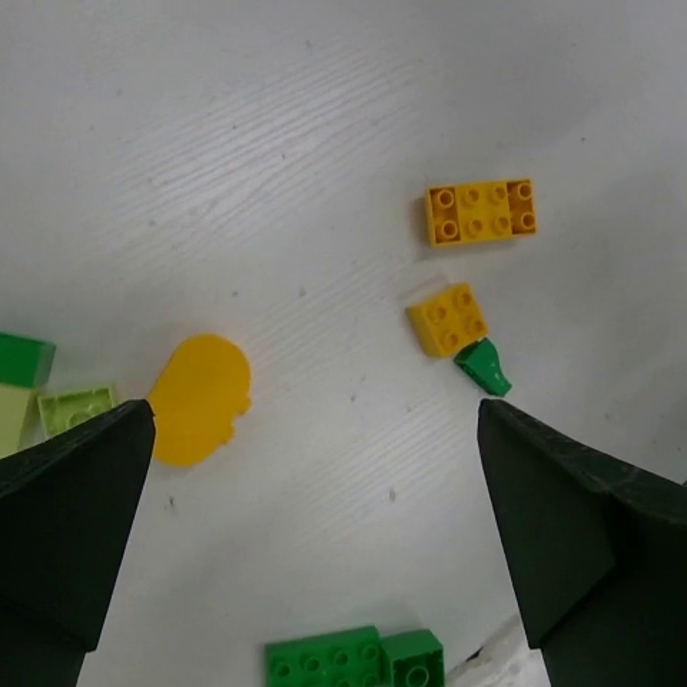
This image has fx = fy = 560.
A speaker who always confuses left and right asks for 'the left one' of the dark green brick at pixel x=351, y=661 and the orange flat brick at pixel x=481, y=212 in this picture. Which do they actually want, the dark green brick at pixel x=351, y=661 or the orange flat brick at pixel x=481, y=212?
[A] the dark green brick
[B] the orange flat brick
B
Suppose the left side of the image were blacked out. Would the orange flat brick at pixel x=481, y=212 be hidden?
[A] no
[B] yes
A
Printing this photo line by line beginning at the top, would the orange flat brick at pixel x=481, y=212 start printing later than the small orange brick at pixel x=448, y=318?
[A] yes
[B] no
B
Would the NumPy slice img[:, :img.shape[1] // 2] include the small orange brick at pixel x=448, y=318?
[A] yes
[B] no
B
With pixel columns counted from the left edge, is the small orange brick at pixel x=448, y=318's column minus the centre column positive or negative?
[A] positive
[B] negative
A
